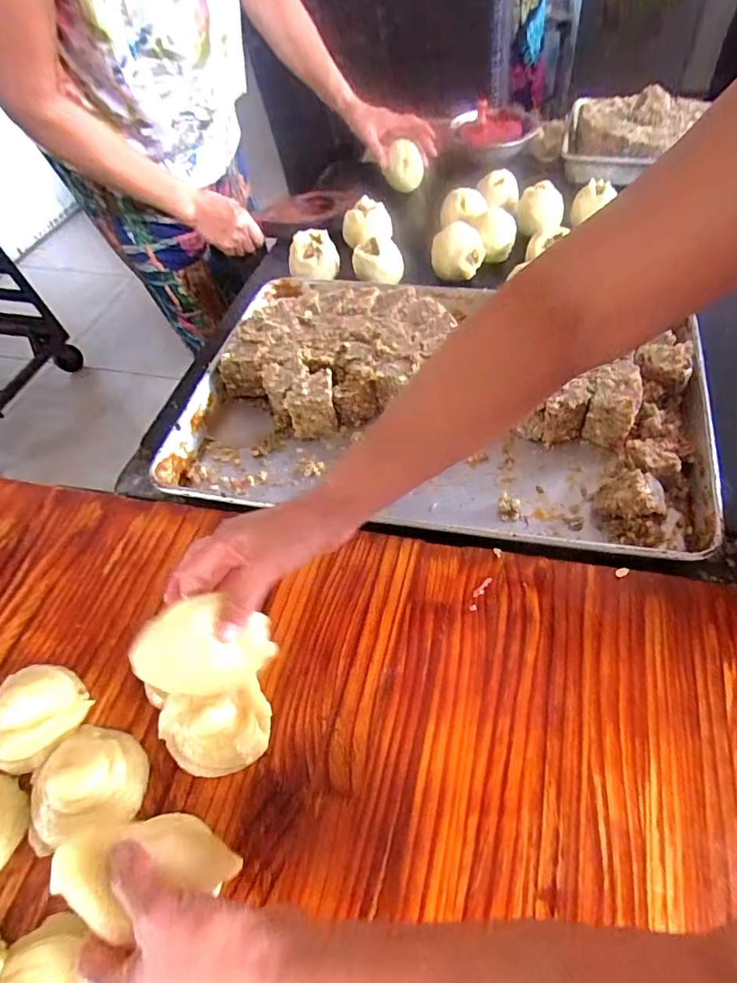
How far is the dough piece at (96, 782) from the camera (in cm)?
36.1
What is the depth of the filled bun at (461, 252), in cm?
75.9
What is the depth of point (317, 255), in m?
0.722
